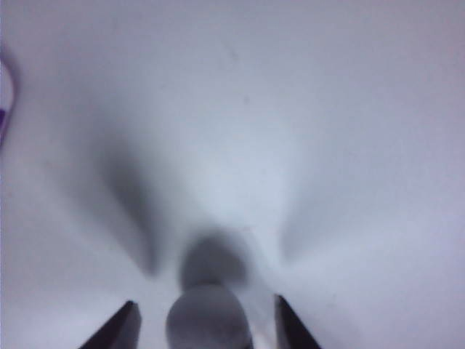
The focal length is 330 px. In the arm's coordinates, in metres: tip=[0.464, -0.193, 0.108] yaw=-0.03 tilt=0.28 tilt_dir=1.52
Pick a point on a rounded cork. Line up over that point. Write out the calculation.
Rounded cork: pixel (206, 321)
Going straight down, the gripper lands at: (207, 300)
Offset right in the image ≈ 0.000 m
Offset up in the image ≈ -0.004 m
Image right, in the arm's axes = (cos(yaw), sin(yaw)) = (cos(-0.03), sin(-0.03)) = (1.000, -0.030)
Image up, in the arm's axes = (-sin(yaw), cos(yaw)) = (0.030, 1.000)
Move = offset right × image right + offset up × image up = 0.000 × (1.000, -0.030) + (-0.004) × (0.030, 1.000) = (0.000, -0.004) m
Goal = tip + move = (0.464, -0.193) + (0.000, -0.004) = (0.464, -0.197) m
Distance to move = √(0.000² + (-0.004)²) = 0.004 m
Lined up before moving (within 0.02 m)? 0.004 < 0.02, so yes
